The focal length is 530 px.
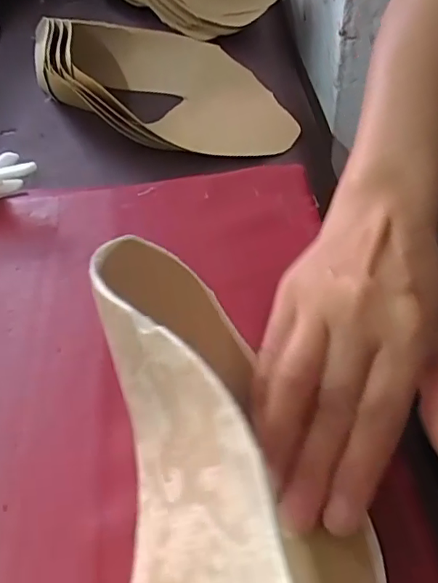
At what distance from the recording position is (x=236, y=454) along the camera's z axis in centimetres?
11.6

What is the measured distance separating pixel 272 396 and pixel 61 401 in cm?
10.9

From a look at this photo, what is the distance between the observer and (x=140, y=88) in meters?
0.51

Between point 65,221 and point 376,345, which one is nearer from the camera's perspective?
point 376,345

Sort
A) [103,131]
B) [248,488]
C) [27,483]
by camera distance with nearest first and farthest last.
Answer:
1. [248,488]
2. [27,483]
3. [103,131]

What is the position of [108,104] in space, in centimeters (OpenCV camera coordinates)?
(-9.3, -15.8, 43.8)

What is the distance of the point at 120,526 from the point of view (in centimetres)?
22.2

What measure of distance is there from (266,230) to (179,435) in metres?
0.22

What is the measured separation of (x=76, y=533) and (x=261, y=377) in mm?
98

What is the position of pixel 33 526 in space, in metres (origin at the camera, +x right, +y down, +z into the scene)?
(-0.077, 0.097, 0.227)

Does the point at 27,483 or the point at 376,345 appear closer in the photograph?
the point at 376,345

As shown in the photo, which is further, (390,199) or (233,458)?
(390,199)

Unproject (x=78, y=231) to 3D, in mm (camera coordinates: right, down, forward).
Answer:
(-92, -39, 343)

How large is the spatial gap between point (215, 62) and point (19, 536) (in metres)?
0.42

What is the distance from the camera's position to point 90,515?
0.746ft

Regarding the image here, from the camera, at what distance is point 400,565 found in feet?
0.68

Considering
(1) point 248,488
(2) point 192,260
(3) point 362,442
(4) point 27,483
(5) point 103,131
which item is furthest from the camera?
(5) point 103,131

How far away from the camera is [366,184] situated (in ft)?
0.88

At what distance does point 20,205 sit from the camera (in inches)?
14.50

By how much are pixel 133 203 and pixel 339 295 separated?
183mm

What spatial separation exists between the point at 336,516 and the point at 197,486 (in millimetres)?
101

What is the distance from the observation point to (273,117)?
0.48 meters

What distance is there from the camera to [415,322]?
8.58 inches
